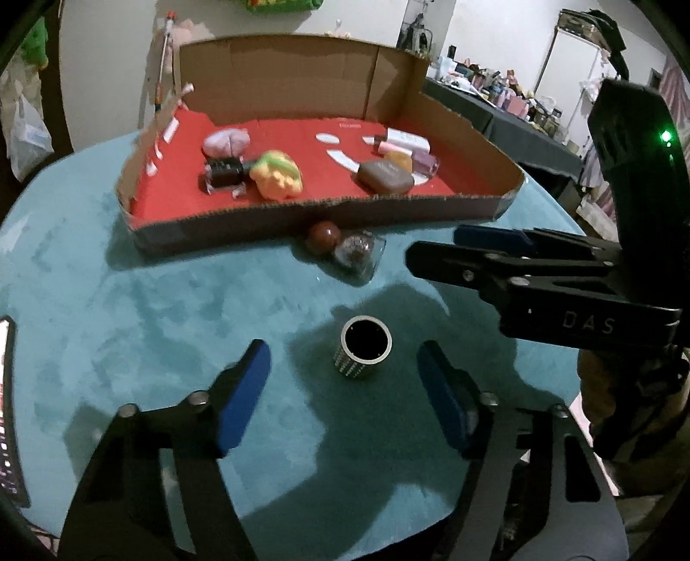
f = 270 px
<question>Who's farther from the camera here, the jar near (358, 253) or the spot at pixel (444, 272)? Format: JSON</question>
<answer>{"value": "jar near (358, 253)"}</answer>
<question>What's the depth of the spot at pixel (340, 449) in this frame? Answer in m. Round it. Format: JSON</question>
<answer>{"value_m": 0.11}</answer>
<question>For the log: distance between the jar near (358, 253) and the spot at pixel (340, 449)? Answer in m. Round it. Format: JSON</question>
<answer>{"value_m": 0.12}</answer>
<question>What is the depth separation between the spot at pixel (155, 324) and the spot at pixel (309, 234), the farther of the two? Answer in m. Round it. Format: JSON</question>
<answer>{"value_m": 0.05}</answer>
